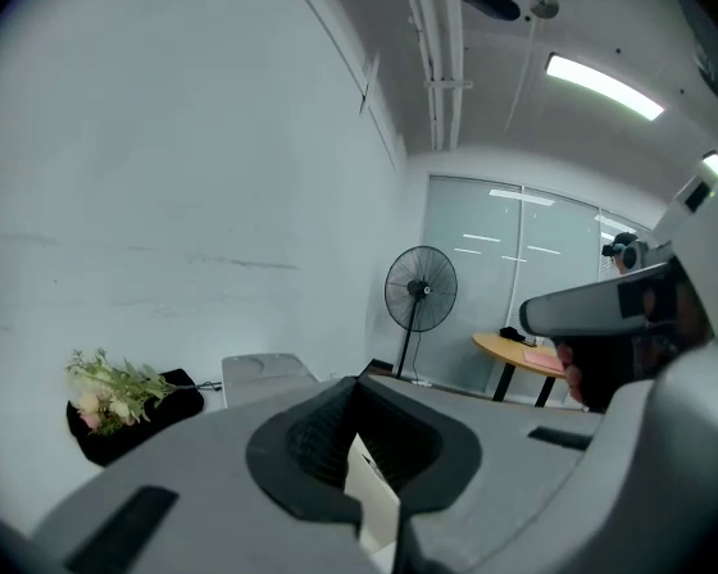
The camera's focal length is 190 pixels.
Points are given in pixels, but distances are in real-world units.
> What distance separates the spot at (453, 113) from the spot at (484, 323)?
~2.23 meters
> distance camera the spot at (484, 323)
~1.96 meters
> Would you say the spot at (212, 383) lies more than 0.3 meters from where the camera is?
yes
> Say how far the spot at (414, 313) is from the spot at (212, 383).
~1.79 meters
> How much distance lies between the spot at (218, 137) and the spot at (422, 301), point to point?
~1.95 meters
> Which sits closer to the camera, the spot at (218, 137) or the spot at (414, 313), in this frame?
the spot at (218, 137)
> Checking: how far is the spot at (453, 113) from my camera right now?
~1.39 meters
